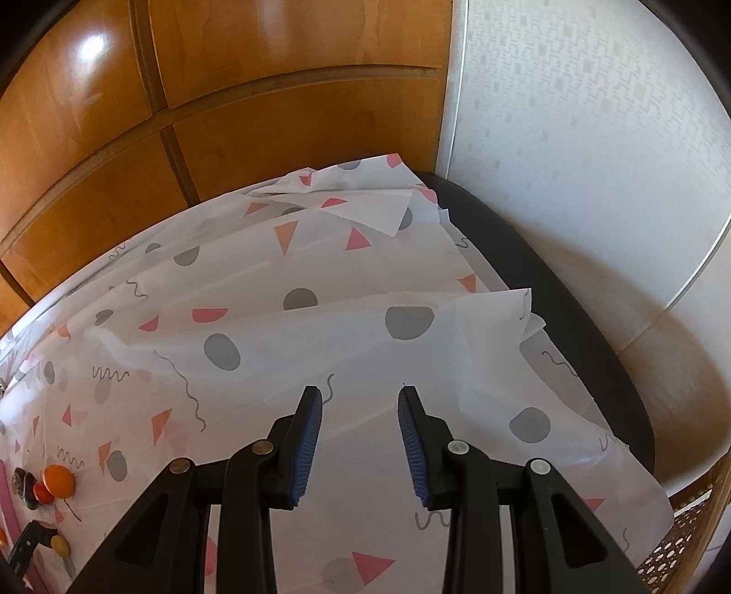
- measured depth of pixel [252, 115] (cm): 26
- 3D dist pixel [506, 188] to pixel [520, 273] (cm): 14
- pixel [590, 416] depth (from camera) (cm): 18
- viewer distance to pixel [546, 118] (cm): 21
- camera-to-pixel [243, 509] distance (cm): 5
